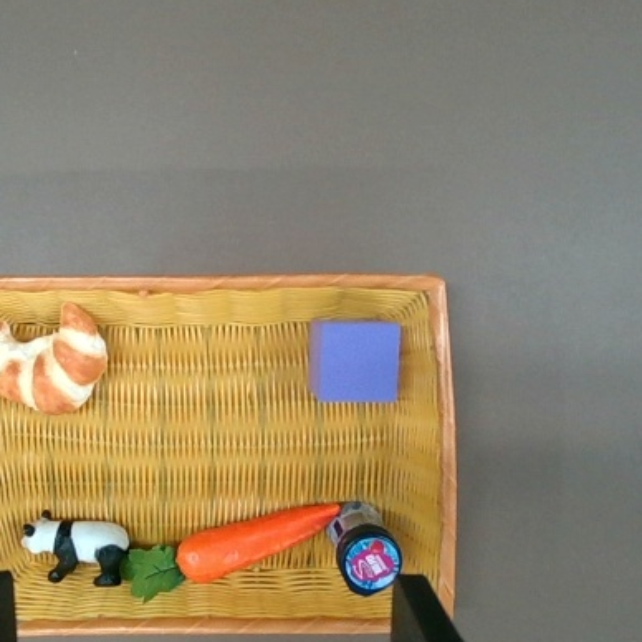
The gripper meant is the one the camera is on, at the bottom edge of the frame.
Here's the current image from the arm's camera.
From the fingertips, the distance to the basket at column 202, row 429 comes to 38.7 centimetres.
